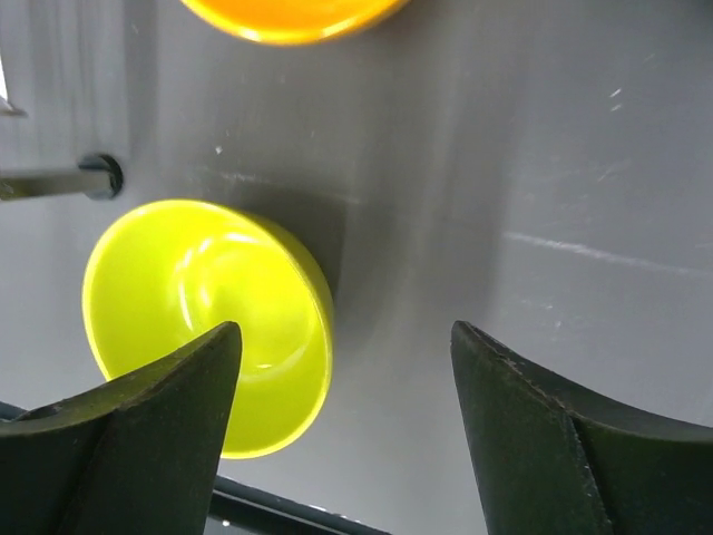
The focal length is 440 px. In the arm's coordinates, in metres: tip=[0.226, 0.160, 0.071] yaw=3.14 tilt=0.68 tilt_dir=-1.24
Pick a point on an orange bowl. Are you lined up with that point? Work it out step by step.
Orange bowl: at (263, 21)
Going straight down, the gripper lands at: (379, 284)
Error right in the picture ≈ -0.027 m
Error up in the picture ≈ 0.099 m
Picture right, in the arm's axes = (cos(yaw), sin(yaw)) = (cos(3.14), sin(3.14)) = (-1.000, 0.002)
Picture up, in the arm's axes = (-sin(yaw), cos(yaw)) = (-0.002, -1.000)
Move = error right × picture right + error up × picture up = -0.027 × (-1.000, 0.002) + 0.099 × (-0.002, -1.000) = (0.027, -0.099) m
Goal = tip + move = (0.226, 0.160) + (0.027, -0.099) = (0.253, 0.061) m
Length of the move = √(0.027² + (-0.099)²) = 0.103 m
Lined up (within 0.02 m)? 0.103 ≥ 0.02, so no
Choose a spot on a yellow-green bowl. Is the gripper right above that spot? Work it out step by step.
Yellow-green bowl: at (179, 268)
Going straight down, the gripper lands at: (379, 284)
Error right in the picture ≈ -0.098 m
Error up in the picture ≈ 0.005 m
Picture right, in the arm's axes = (cos(yaw), sin(yaw)) = (cos(3.14), sin(3.14)) = (-1.000, 0.002)
Picture up, in the arm's axes = (-sin(yaw), cos(yaw)) = (-0.002, -1.000)
Move = error right × picture right + error up × picture up = -0.098 × (-1.000, 0.002) + 0.005 × (-0.002, -1.000) = (0.098, -0.005) m
Goal = tip + move = (0.226, 0.160) + (0.098, -0.005) = (0.324, 0.155) m
Length of the move = √(0.098² + (-0.005)²) = 0.098 m
Lined up (within 0.02 m)? 0.098 ≥ 0.02, so no
